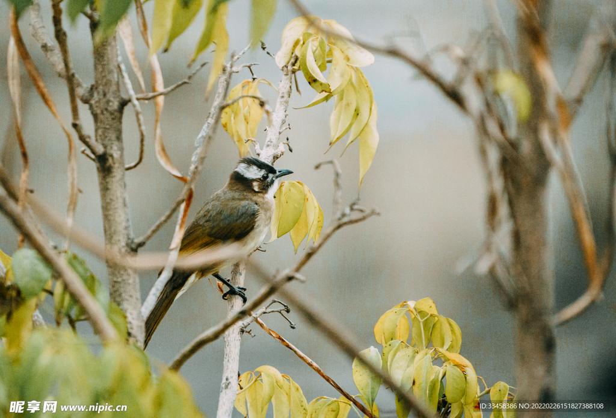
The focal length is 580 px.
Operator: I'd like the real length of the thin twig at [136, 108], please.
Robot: about 8.4 cm
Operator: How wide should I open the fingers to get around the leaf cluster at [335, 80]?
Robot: about 7.3 cm
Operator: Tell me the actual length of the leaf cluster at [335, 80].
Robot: about 13.8 cm
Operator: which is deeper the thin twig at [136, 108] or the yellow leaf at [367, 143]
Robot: the yellow leaf
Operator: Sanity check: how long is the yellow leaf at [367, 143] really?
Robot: about 7.4 cm
